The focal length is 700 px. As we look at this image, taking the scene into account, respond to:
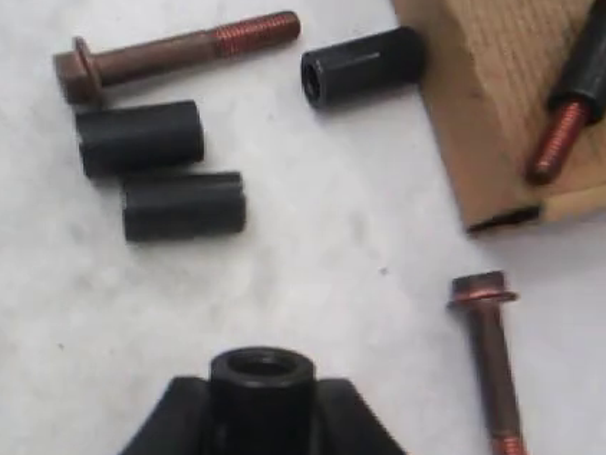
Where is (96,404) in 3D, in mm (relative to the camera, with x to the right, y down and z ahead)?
(-55, 47, 186)

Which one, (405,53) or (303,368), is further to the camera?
(405,53)

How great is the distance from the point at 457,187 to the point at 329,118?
0.144 feet

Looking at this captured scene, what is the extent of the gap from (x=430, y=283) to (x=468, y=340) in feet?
0.068

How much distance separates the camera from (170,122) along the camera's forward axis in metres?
0.187

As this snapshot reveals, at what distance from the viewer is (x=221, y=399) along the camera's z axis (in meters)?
0.105

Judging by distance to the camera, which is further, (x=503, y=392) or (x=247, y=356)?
(x=503, y=392)

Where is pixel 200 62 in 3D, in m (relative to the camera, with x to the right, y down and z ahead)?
(-0.030, -0.048, 0.204)

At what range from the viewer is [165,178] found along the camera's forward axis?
18.9cm

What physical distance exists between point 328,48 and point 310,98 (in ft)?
0.051

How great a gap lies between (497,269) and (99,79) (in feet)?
0.431

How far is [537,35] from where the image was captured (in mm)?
235

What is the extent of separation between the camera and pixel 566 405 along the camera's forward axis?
8.63 inches

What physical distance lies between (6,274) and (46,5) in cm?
7.8

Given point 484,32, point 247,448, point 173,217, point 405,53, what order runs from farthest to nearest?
point 484,32 → point 405,53 → point 173,217 → point 247,448

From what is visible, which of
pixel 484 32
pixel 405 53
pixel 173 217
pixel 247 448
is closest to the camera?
pixel 247 448

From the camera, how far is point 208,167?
0.203 metres

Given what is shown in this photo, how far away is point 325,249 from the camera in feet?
0.684

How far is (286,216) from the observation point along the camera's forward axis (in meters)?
0.207

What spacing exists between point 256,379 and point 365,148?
125mm

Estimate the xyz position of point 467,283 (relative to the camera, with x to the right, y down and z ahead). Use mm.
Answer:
(48, 16, 207)

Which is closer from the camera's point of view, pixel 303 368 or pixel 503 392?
pixel 303 368

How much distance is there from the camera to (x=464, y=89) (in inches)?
7.72
